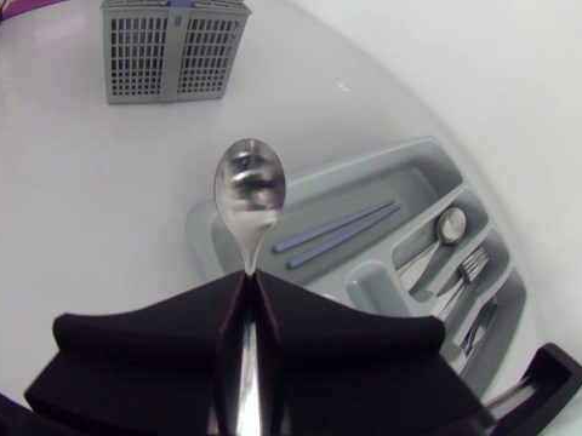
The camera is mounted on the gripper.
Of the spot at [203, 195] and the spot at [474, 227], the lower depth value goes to the spot at [203, 195].
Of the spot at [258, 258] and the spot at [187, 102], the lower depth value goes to the spot at [258, 258].
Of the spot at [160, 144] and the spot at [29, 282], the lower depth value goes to the spot at [29, 282].
